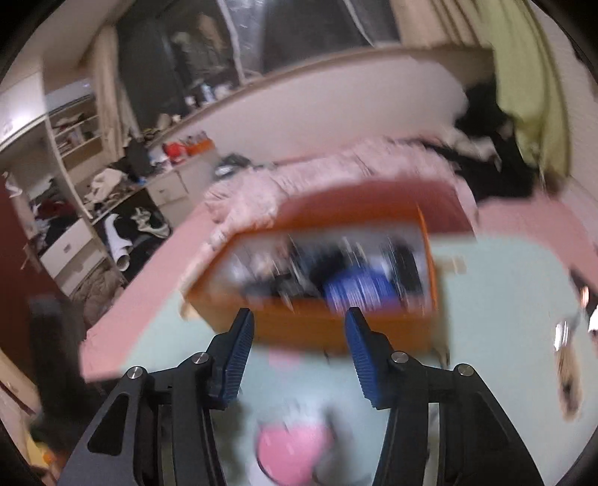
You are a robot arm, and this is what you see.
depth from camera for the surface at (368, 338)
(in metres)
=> That's 0.089 m.
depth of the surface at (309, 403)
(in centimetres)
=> Roughly 17.2 cm.
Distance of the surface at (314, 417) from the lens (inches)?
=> Its depth is about 6.3 in.
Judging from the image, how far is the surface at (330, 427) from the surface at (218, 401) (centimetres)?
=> About 13.5 cm, straight-line.
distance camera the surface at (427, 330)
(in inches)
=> 5.8 in, roughly.
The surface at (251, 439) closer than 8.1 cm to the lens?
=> no
